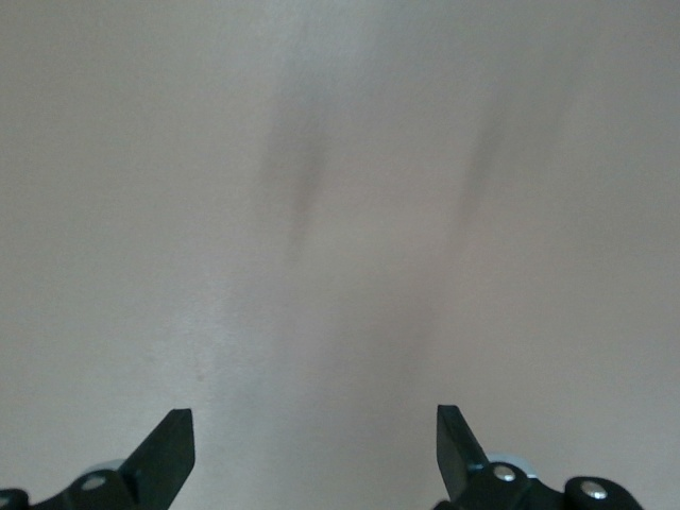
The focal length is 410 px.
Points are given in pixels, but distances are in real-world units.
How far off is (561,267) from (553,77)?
0.372 ft

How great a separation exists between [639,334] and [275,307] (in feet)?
0.794

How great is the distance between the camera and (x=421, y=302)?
258 millimetres

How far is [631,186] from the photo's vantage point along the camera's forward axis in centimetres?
24.9

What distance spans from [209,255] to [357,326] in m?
0.100

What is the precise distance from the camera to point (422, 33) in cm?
22.1

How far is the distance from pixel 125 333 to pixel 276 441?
120mm

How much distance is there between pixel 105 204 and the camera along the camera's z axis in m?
0.231

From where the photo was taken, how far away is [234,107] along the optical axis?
8.80 inches

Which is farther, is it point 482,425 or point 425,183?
point 482,425

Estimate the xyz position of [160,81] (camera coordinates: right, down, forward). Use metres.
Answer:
(-0.097, -0.095, 0.218)

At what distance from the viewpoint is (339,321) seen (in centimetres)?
25.7

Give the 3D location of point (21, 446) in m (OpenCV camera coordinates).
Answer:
(-0.207, 0.120, 0.263)

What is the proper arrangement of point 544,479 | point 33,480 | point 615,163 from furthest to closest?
point 544,479, point 33,480, point 615,163

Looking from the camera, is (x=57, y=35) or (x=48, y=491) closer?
(x=57, y=35)

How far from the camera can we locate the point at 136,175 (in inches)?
9.00

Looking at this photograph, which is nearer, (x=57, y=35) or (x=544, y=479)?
(x=57, y=35)

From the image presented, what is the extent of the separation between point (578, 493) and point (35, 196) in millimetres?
277

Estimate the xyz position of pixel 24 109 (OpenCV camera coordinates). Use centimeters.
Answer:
(-16.9, -7.9, 21.6)

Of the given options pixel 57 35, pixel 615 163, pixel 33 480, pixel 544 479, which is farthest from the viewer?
pixel 544 479

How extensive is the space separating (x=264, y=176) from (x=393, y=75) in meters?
0.091

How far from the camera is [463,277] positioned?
25.6cm

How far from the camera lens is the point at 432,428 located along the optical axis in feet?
0.922
